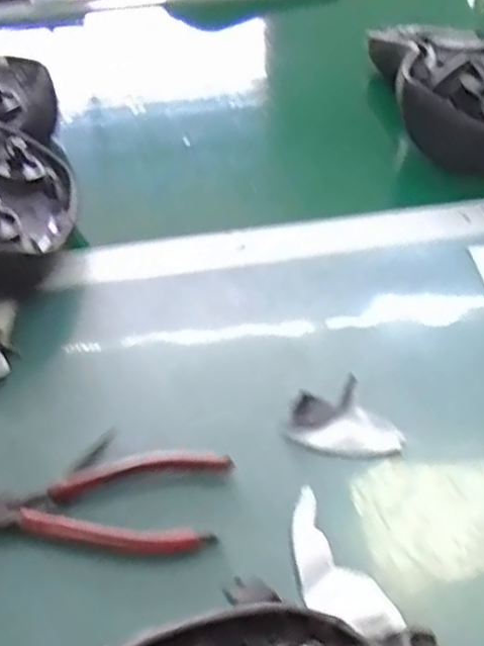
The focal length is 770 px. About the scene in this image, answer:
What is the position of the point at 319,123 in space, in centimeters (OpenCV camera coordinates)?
(11.7, -30.0, 114.2)

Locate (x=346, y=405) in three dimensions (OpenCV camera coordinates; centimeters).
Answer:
(6.3, 5.0, 47.1)

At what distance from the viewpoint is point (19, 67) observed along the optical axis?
2.390ft

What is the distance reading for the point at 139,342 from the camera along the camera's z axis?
1.693ft

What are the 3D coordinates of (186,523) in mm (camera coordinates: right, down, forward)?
(-30, 108, 421)

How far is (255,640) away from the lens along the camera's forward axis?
0.314 m

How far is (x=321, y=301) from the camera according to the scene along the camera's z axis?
53.0 cm

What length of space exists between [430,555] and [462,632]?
39 millimetres

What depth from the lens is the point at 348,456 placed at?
451mm

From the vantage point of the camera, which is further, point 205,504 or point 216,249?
point 216,249

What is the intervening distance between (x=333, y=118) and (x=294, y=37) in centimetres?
13.2

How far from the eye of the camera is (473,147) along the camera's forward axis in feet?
2.108

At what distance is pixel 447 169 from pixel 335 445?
32.6cm

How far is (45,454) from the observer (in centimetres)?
46.0

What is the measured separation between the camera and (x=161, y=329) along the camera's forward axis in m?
0.525

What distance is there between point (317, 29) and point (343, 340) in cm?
71.8

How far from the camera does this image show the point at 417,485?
43.6cm

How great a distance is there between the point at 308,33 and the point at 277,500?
2.702 ft

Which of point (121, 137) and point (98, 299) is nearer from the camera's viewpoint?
point (98, 299)

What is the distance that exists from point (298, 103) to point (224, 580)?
34.69 inches

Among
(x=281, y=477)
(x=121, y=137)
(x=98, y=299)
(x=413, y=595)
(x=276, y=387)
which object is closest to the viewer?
(x=413, y=595)

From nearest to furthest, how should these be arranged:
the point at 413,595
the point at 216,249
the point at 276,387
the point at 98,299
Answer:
the point at 413,595 → the point at 276,387 → the point at 98,299 → the point at 216,249

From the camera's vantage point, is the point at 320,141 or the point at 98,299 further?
the point at 320,141
